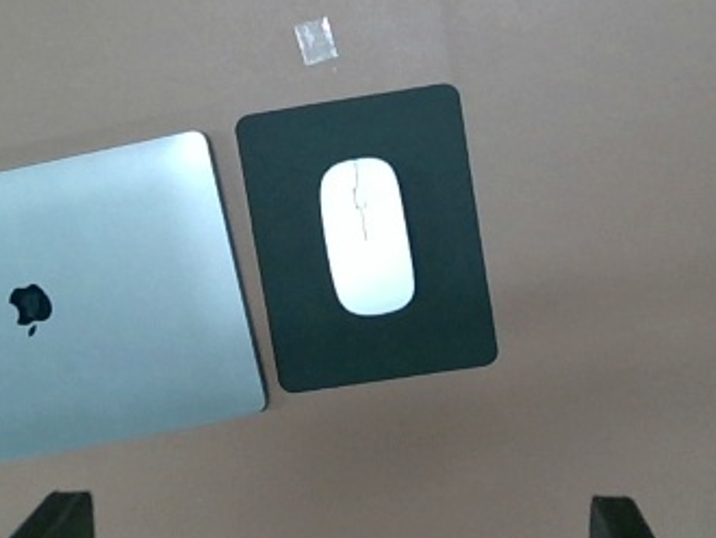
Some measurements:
Q: So is the spot at pixel <85, 385> further from the camera than 1 m, would you say?
A: Nope
Q: What's the distance from my viewpoint to the spot at pixel <157, 113> in meters?
A: 0.607
Q: What's the depth to the spot at pixel <320, 105> in meters?
A: 0.596
Q: I want to know how far the spot at pixel <625, 159> is from the camera. [meters]
A: 0.588
Q: I'd like the distance from the camera to the spot at pixel <107, 530>. [meters]
A: 0.665
Q: Say the depth of the spot at pixel <37, 168>. [meters]
A: 0.611
